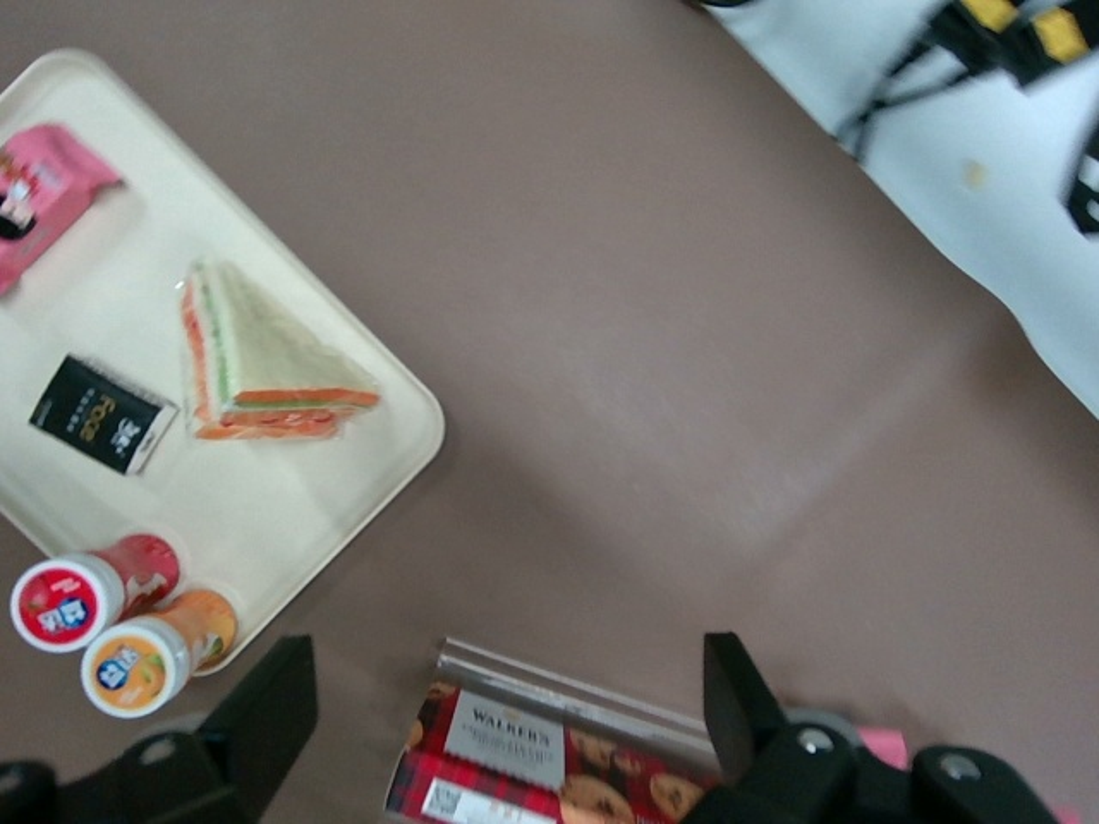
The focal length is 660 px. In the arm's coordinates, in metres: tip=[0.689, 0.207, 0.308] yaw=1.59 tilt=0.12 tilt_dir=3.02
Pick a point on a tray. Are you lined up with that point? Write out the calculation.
Tray: at (258, 514)
Going straight down, the gripper lands at: (539, 482)
Error right in the image ≈ -0.198 m
Error up in the image ≈ -0.017 m
Image right, in the arm's axes = (cos(yaw), sin(yaw)) = (cos(1.59), sin(1.59)) = (-0.019, 1.000)
Image up, in the arm's axes = (-sin(yaw), cos(yaw)) = (-1.000, -0.019)
Move = error right · image right + error up · image up = -0.198 · (-0.019, 1.000) + (-0.017) · (-1.000, -0.019) = (0.021, -0.198) m
Goal = tip + move = (0.689, 0.207) + (0.021, -0.198) = (0.710, 0.009) m
Length of the move = √(0.021² + (-0.198)²) = 0.199 m
Lined up (within 0.02 m)? 0.199 ≥ 0.02, so no
